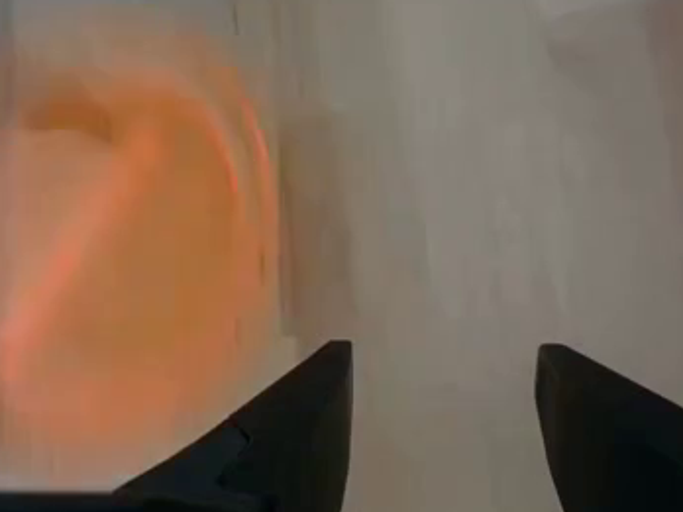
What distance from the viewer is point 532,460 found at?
18.0 centimetres

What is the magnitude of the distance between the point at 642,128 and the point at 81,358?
7.97 inches

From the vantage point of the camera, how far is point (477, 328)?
0.630 feet

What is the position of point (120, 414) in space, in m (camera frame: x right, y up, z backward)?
(-0.074, -0.054, -0.221)

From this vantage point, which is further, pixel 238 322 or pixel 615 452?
pixel 238 322

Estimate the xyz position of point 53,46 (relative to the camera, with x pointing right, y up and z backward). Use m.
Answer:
(-0.113, 0.083, -0.264)

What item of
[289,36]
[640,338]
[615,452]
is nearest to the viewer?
[615,452]

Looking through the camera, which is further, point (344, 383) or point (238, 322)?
point (238, 322)

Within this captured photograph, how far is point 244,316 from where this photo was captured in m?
0.215

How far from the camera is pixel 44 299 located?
24.0 centimetres

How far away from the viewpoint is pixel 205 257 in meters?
0.224

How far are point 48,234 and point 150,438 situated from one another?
8.7 centimetres

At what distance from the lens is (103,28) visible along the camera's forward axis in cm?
25.9

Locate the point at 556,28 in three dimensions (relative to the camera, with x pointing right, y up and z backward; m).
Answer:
(0.071, 0.075, -0.204)

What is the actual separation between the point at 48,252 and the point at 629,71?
21.2cm

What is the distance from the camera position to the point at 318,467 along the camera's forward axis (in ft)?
0.252

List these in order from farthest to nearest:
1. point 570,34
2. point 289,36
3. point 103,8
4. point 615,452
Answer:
point 103,8 → point 289,36 → point 570,34 → point 615,452

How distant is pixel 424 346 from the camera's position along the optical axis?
0.196 metres

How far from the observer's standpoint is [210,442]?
0.229 feet

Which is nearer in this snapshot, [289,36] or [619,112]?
[619,112]

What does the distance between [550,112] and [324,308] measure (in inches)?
3.78

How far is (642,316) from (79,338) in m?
0.188
